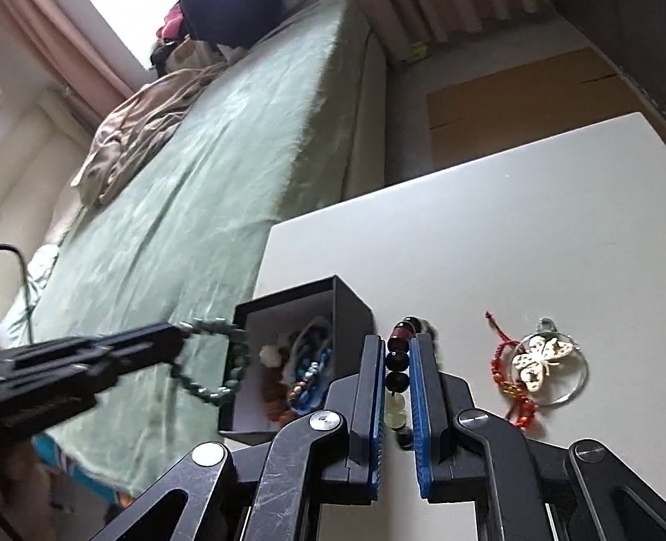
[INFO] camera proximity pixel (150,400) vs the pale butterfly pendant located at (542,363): the pale butterfly pendant located at (542,363)
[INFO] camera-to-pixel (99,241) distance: 101.5cm
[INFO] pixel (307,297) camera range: 29.5cm
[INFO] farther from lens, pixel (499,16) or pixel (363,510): pixel (499,16)
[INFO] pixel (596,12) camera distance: 79.3cm
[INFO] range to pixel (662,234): 19.5cm
